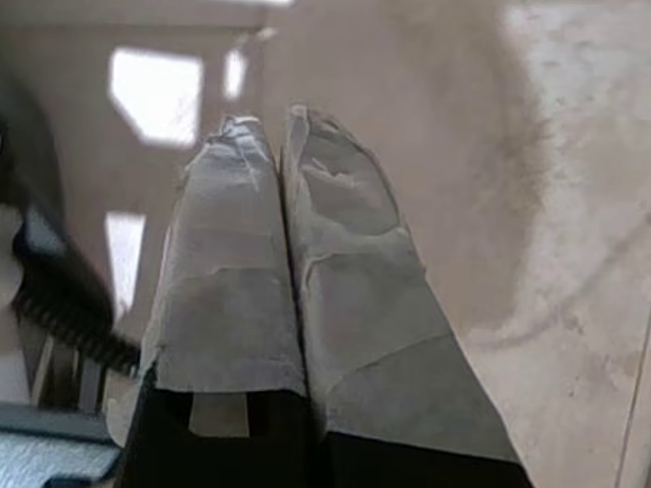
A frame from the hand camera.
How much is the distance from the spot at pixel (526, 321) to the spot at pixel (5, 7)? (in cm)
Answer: 49.6 centimetres
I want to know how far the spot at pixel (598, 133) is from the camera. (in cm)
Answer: 77.1 centimetres
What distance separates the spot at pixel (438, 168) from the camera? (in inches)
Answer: 29.9 inches
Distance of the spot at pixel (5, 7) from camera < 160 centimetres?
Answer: Yep
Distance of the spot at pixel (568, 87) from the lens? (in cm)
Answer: 75.2 centimetres
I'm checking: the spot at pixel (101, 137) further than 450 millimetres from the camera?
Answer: Yep
